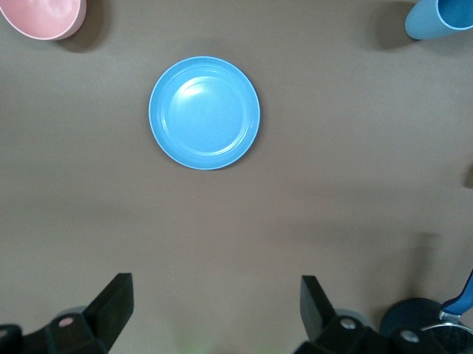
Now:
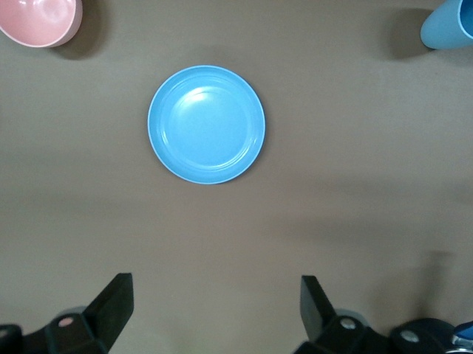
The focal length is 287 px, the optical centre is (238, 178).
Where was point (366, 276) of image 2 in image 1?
[359, 258]
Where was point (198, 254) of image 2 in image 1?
[197, 238]
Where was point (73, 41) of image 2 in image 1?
[77, 35]
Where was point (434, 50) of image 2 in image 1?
[418, 41]
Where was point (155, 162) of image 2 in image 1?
[156, 150]
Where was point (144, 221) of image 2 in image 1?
[145, 207]
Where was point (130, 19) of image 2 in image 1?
[131, 13]
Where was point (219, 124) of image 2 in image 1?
[217, 112]
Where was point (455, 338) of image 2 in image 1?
[442, 313]
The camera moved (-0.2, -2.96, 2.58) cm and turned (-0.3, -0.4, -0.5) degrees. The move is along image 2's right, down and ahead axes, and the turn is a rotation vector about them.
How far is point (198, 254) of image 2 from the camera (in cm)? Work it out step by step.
In image 1: (197, 238)
Lens distortion: small
With the camera's turn undone = (197, 238) rotated by (0.3, 0.4, 0.5) degrees = (199, 236)
Disparity in y = 236 - 254 = -18 px
Pixels from centre = 236 - 178 = 58 px
Depth = (focal length * move down - pixels from centre * move ahead) / disparity = (287 * (-2.96) - 58 * 2.58) / (-18) = (-849.52 - 149.64) / (-18) = -999.16 / (-18) = 55.5 cm
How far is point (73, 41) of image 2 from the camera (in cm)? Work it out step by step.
In image 1: (77, 35)
Lens distortion: small
With the camera's turn undone = (77, 35) rotated by (0.3, 0.4, 0.5) degrees = (80, 32)
Disparity in y = 32 - 41 = -9 px, too small to triangulate
Depth by eye ≈ 48.2 cm
